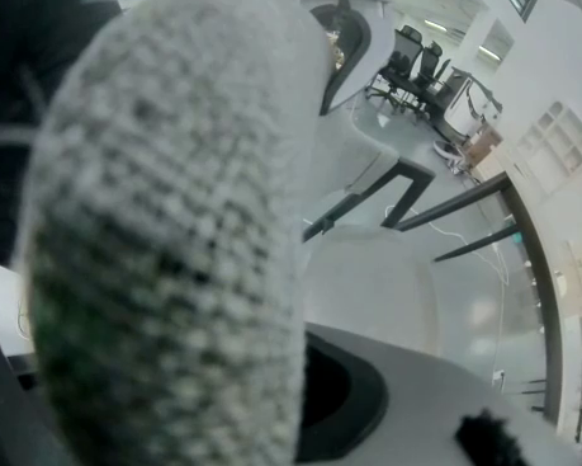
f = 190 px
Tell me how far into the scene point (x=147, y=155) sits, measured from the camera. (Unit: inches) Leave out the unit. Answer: 2.8
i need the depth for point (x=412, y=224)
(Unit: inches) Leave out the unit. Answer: 28.2
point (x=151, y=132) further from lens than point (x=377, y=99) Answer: No.
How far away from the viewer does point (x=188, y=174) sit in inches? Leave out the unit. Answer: 3.1
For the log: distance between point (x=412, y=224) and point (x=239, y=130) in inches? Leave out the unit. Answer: 32.1
